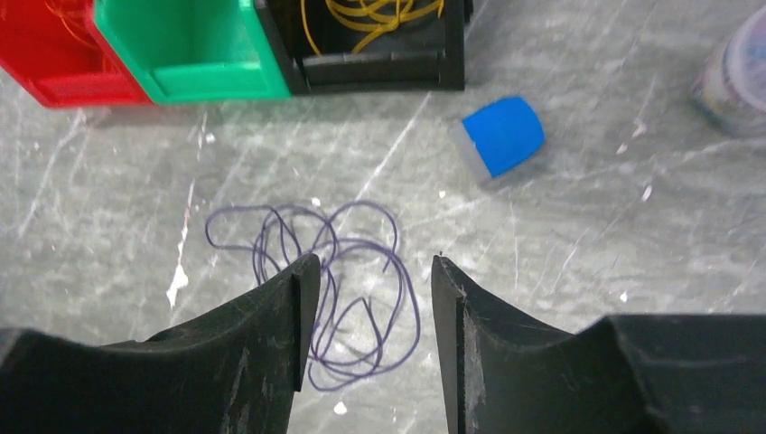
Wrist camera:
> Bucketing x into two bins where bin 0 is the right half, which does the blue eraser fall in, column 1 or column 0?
Column 0.
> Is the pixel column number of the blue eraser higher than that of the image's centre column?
Yes.
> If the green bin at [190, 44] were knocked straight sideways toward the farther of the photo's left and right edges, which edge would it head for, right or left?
Right.
